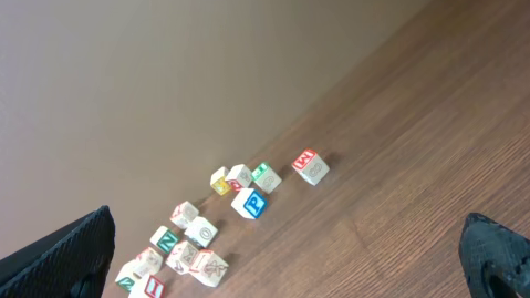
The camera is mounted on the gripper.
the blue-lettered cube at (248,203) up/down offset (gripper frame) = down by 10.3 inches
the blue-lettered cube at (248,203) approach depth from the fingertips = 12.3 inches
